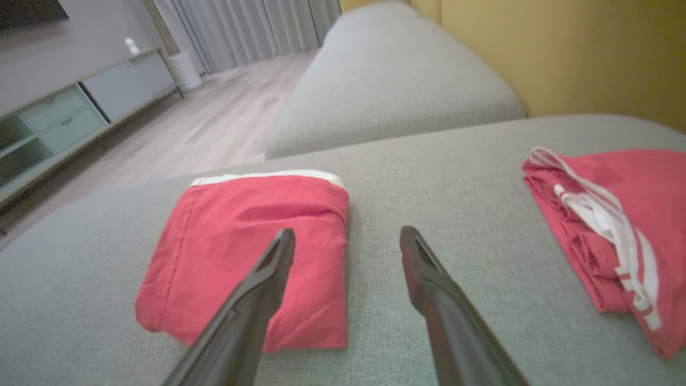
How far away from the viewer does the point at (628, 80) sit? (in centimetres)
38.4cm
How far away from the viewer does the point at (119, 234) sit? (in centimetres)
34.4cm
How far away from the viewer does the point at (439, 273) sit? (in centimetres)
8.1cm
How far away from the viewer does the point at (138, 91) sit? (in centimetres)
217.2cm
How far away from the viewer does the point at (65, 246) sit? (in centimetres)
36.2cm
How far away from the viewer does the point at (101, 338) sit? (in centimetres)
22.7cm
